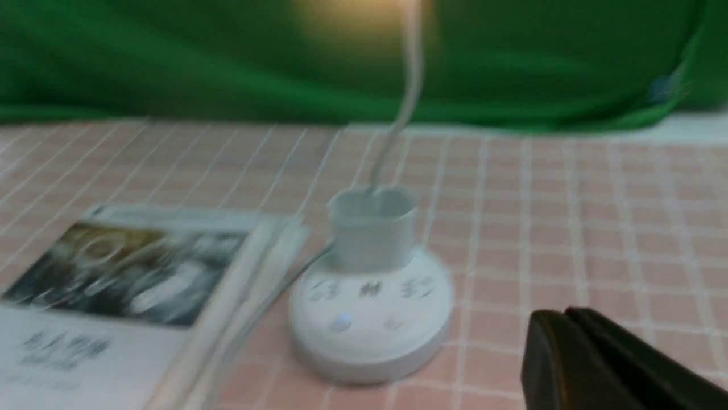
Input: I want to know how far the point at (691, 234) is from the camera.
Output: 49.2 centimeters.
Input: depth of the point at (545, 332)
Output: 10.0 centimeters.
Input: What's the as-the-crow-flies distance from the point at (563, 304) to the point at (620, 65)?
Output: 32.8 centimeters.
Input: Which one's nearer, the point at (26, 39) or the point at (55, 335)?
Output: The point at (55, 335).
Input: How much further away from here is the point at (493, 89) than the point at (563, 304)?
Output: 21.5 centimeters.
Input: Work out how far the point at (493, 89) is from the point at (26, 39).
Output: 62.9 centimeters.
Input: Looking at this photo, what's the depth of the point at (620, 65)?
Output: 60.8 centimeters.
